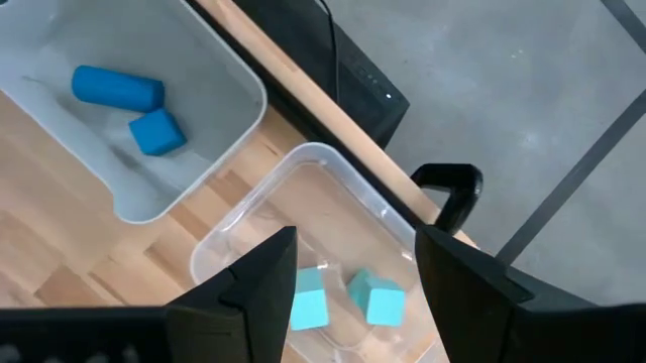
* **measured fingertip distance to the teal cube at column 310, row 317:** 179 mm
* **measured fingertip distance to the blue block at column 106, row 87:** 270 mm
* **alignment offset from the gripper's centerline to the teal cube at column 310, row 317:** left: 26 mm, down: 138 mm
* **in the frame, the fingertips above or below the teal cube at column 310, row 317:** above
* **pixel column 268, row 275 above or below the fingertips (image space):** below
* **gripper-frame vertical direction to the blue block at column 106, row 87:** up
